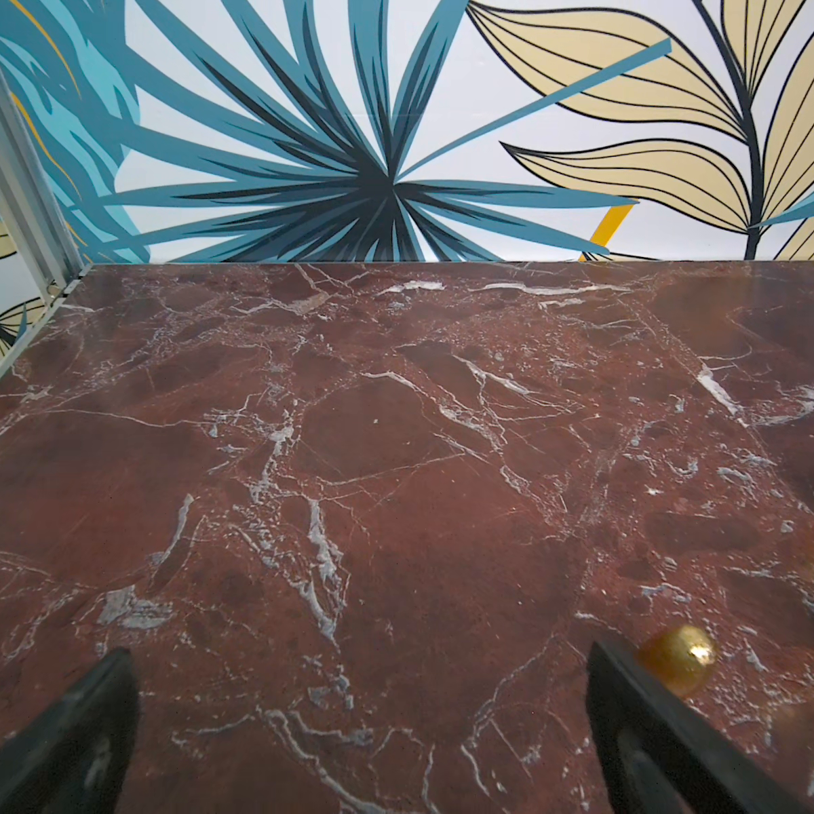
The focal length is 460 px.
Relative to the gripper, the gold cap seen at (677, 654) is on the right.
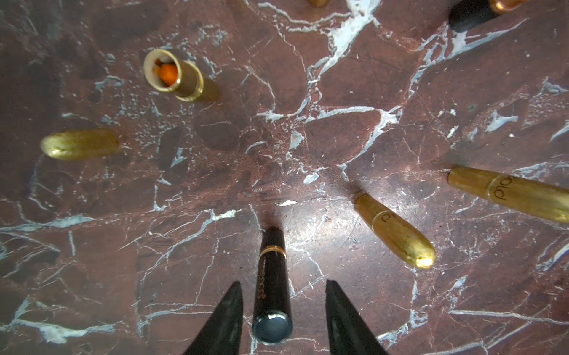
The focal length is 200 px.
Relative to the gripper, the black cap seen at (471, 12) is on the right.
